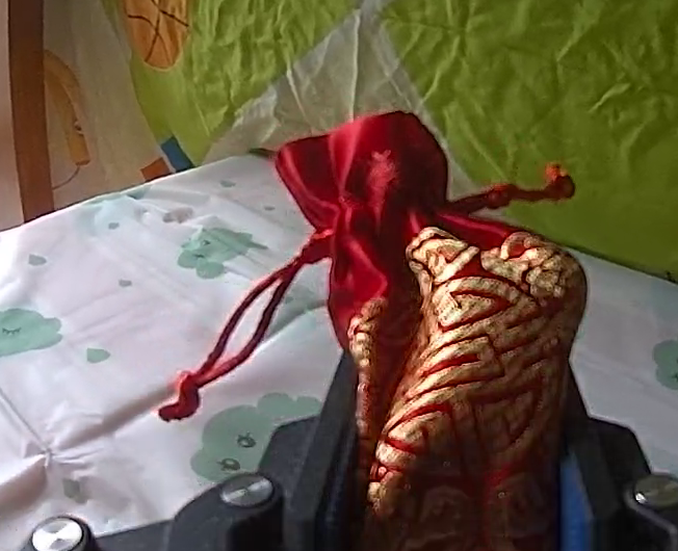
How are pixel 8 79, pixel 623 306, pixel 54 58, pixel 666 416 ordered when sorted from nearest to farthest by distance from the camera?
pixel 666 416, pixel 623 306, pixel 8 79, pixel 54 58

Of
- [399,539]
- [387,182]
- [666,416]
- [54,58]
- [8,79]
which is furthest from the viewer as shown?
[54,58]

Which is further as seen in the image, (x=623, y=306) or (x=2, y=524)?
(x=623, y=306)

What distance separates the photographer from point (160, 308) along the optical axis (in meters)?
0.323

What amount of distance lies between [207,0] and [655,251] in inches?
15.04

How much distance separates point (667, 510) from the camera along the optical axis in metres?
0.071

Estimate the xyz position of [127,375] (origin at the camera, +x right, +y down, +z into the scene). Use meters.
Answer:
(-0.096, 0.046, 0.273)

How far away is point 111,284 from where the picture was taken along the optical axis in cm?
34.0

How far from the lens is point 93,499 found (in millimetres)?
210

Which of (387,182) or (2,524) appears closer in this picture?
(387,182)

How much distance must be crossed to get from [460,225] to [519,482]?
2.11 inches

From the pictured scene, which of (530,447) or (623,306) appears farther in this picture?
(623,306)

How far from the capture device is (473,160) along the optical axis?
1.288 ft

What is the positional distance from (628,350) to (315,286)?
0.172 metres

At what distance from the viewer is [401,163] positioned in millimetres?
131

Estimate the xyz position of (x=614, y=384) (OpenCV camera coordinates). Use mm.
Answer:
(131, 55, 286)

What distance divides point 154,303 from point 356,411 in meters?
0.249

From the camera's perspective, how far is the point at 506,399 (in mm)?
90

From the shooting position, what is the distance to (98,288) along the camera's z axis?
335mm

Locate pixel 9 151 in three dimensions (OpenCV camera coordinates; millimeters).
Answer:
(-377, -127, 642)

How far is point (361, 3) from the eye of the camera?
38.8cm

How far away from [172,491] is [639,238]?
0.292 m

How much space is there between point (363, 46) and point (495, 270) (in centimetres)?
33.4
